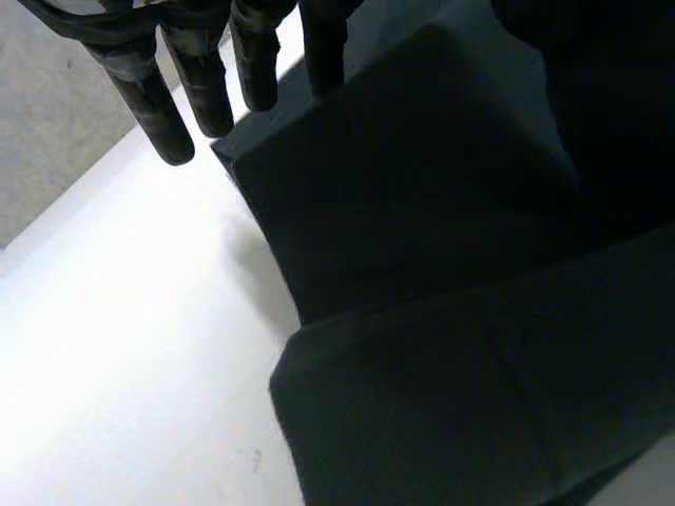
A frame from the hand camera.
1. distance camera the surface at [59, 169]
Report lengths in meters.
0.548 m
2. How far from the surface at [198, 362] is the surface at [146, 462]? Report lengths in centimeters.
3.9 cm
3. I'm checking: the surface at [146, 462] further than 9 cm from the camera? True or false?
true
